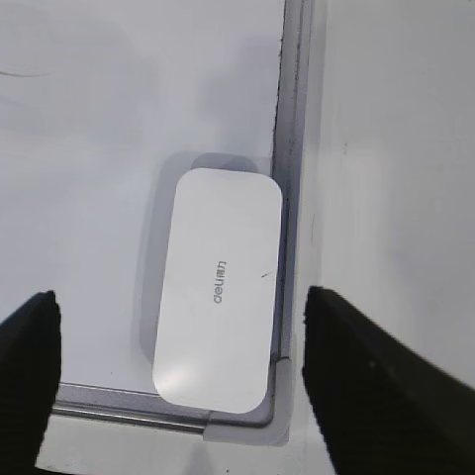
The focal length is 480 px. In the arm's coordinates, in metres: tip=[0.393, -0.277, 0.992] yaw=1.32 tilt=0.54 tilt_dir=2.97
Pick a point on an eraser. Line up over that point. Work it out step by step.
Eraser: pixel (219, 289)
Where the gripper would land: (186, 296)
Gap right in the picture ≈ 0.018 m
Gap up in the picture ≈ 0.003 m
Picture right, in the arm's axes = (cos(yaw), sin(yaw)) = (cos(1.32), sin(1.32)) = (0.248, 0.969)
Picture up, in the arm's axes = (-sin(yaw), cos(yaw)) = (-0.969, 0.248)
Move = gap right * picture right + gap up * picture up = 0.018 * (0.248, 0.969) + 0.003 * (-0.969, 0.248) = (0.002, 0.018) m
New position = tip + move = (0.393, -0.277) + (0.002, 0.018) = (0.395, -0.259) m
Distance to move = sqrt(0.002^2 + 0.018^2) = 0.018 m
Lined up already (within 0.02 m)? 0.018 < 0.02, so yes
